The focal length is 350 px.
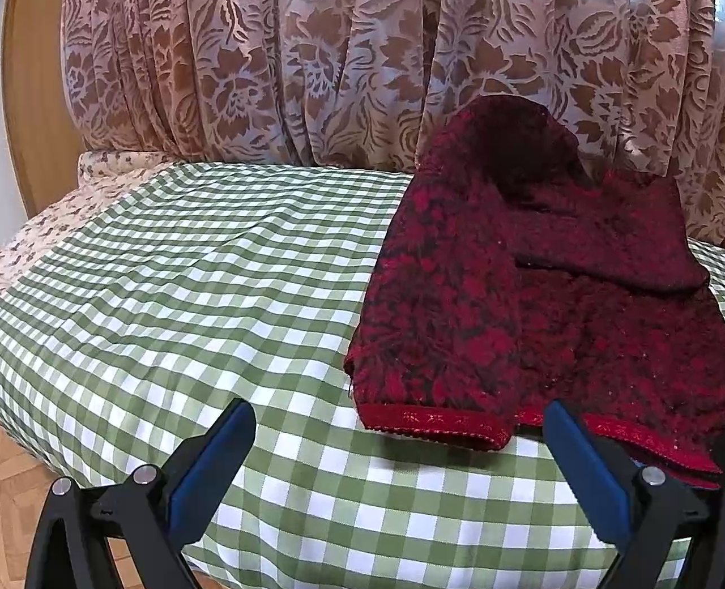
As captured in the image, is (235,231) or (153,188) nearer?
(235,231)

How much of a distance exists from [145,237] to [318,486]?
0.431 metres

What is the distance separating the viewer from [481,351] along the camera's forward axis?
183mm

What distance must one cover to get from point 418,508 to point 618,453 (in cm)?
12.7

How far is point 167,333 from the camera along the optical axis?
262 mm

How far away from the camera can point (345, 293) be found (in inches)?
11.60

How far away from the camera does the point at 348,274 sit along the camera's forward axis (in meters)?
0.320

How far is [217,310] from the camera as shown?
0.285m

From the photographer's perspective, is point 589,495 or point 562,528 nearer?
point 589,495

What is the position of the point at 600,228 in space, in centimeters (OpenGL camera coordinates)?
(31.4, 9.2, -38.1)

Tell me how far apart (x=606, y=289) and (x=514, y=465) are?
22.0 centimetres

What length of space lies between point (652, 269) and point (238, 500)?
0.469 meters

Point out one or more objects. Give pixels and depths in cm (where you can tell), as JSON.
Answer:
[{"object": "dark red patterned sweater", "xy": [557, 294], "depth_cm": 27.3}, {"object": "brown floral lace curtain", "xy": [399, 39]}, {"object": "green checked tablecloth", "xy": [200, 289], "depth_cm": 31.5}]

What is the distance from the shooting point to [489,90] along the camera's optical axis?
454 millimetres

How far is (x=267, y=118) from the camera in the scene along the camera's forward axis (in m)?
0.557

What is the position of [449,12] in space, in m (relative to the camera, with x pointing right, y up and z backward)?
(0.111, 0.405, -0.366)

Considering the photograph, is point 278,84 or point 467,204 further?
point 278,84

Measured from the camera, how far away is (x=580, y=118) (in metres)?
0.436
